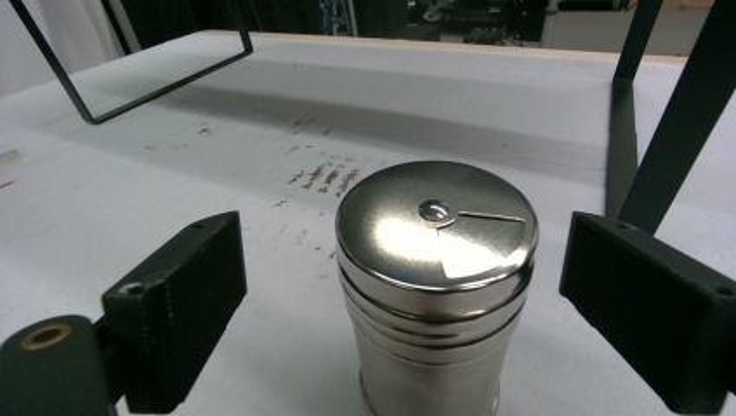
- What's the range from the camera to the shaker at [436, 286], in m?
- roughly 0.066 m
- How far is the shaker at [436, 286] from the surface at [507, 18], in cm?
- roughly 287.6 cm
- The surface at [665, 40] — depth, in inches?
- roughly 54.2 in
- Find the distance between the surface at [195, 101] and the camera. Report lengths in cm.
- roughly 35.5 cm
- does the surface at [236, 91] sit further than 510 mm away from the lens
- no
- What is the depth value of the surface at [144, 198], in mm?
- roughly 233 mm
